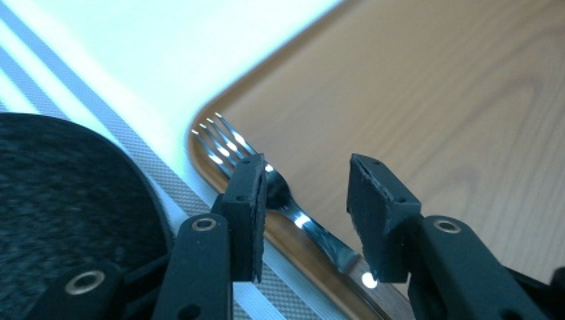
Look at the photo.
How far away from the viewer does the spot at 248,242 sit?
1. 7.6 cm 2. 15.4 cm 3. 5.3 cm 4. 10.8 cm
1. 7.6 cm
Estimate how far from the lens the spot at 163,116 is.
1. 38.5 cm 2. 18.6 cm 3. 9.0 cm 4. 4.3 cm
2. 18.6 cm
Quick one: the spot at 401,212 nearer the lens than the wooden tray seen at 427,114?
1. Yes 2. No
1. Yes
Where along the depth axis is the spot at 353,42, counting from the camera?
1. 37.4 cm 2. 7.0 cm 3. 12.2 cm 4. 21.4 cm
4. 21.4 cm
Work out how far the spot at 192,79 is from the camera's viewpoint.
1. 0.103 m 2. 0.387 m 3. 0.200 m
3. 0.200 m
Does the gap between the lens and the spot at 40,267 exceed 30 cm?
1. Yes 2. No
2. No
